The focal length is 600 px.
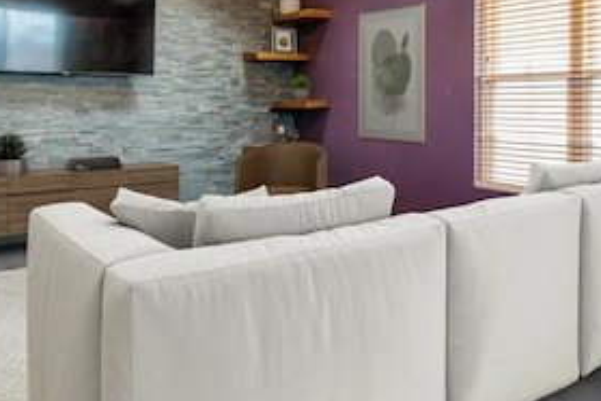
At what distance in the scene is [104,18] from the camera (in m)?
4.75

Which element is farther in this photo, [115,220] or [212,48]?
[212,48]

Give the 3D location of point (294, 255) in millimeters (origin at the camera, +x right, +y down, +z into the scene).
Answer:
(-15, 125, 1529)

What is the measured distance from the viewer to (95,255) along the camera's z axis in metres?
1.49

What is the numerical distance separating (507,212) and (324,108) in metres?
3.87

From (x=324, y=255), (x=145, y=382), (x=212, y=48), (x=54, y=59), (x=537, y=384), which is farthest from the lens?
(x=212, y=48)

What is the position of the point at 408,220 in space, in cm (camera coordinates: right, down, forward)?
(32, 5, 182)

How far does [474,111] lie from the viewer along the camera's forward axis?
434 cm

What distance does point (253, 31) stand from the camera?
18.8 feet

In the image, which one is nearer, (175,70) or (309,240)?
(309,240)

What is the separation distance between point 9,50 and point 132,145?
49.7 inches

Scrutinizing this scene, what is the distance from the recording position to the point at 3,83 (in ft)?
15.1

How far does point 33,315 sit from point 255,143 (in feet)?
13.3

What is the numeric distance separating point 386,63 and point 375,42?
0.23 meters

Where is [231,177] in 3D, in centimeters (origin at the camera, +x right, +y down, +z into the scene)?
(-66, -26, 582)

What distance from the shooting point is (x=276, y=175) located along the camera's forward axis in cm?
507

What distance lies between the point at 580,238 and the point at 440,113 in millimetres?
2408

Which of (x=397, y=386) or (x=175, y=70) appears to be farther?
(x=175, y=70)

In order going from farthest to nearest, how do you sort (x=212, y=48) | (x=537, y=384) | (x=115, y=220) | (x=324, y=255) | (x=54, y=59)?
1. (x=212, y=48)
2. (x=54, y=59)
3. (x=537, y=384)
4. (x=115, y=220)
5. (x=324, y=255)

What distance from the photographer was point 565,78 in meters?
3.80

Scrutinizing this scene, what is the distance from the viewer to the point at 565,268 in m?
2.28

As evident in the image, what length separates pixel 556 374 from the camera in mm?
2346

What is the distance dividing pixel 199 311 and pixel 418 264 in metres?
0.70
